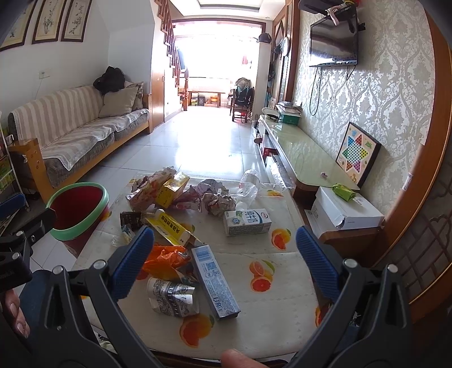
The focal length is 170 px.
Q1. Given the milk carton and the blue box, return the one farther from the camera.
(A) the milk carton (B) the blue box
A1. (A) the milk carton

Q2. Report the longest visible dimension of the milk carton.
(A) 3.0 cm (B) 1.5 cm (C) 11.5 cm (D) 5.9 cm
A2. (C) 11.5 cm

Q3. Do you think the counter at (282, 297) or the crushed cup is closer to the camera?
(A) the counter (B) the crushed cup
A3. (B) the crushed cup

